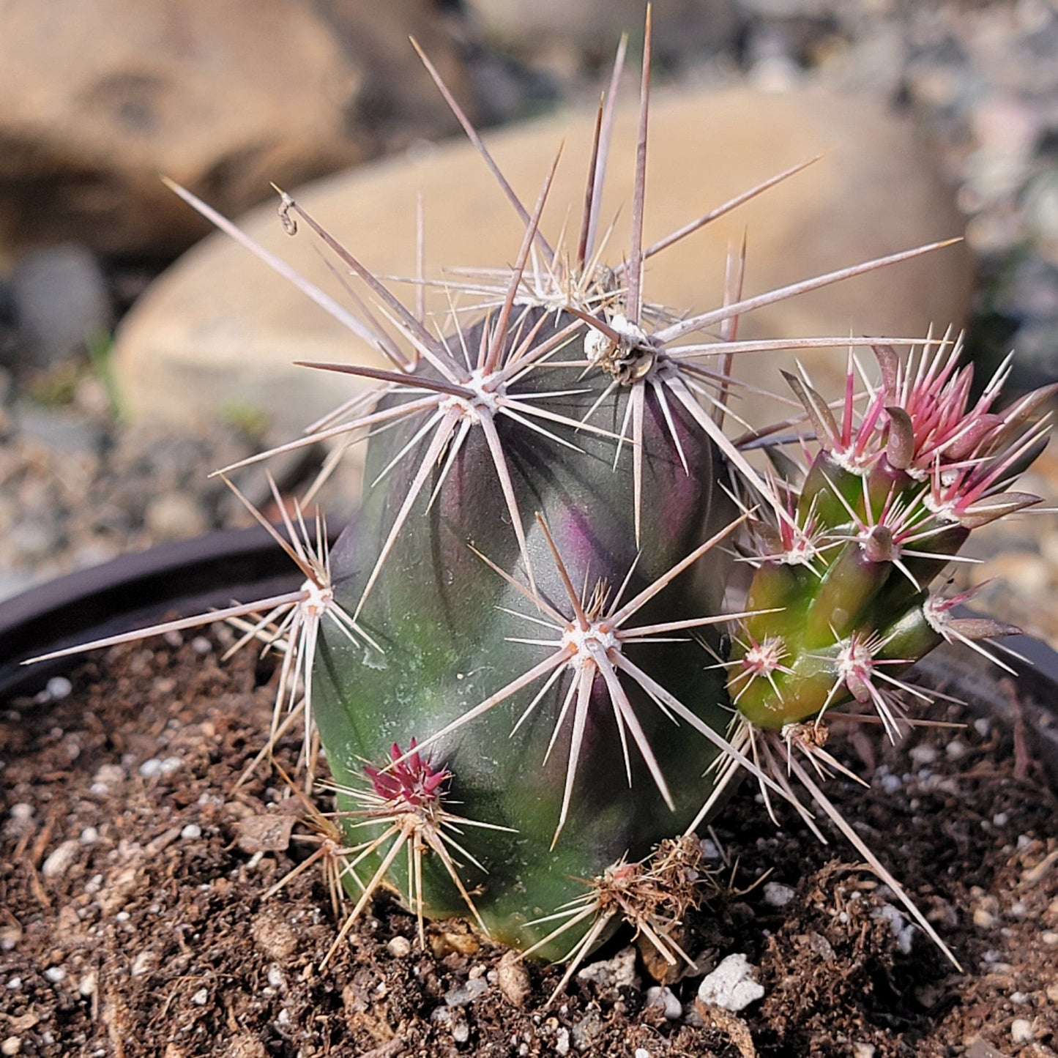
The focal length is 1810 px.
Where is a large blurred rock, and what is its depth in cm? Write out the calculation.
Position in the image: (472, 222)
Edges: (123, 330), (936, 184)
Size in pixels = √((936 − 123)² + (330 − 184)²) = 826 px
Physical size ≈ 16.8 cm
Distance = focal length × physical size ÷ size in pixels = 1810 × 16.8 ÷ 826 = 36.8 cm
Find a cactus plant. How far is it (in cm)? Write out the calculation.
Position in the image: (608, 577)
Edges: (334, 843), (941, 244)
Size in pixels = √((941 − 334)² + (843 − 244)²) = 853 px
Physical size ≈ 7.3 cm
Distance = focal length × physical size ÷ size in pixels = 1810 × 7.3 ÷ 853 = 15.5 cm
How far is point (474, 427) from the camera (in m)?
0.150
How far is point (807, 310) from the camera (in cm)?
34.0
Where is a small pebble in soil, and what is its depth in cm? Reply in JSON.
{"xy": [731, 984], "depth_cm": 16.6}
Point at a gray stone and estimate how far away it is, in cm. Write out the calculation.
Position in the image: (59, 302)
Edges: (50, 366), (68, 242)
Size in pixels = √((68 − 50)² + (366 − 242)²) = 125 px
Physical size ≈ 2.9 cm
Distance = focal length × physical size ÷ size in pixels = 1810 × 2.9 ÷ 125 = 42.0 cm
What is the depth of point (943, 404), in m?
0.145
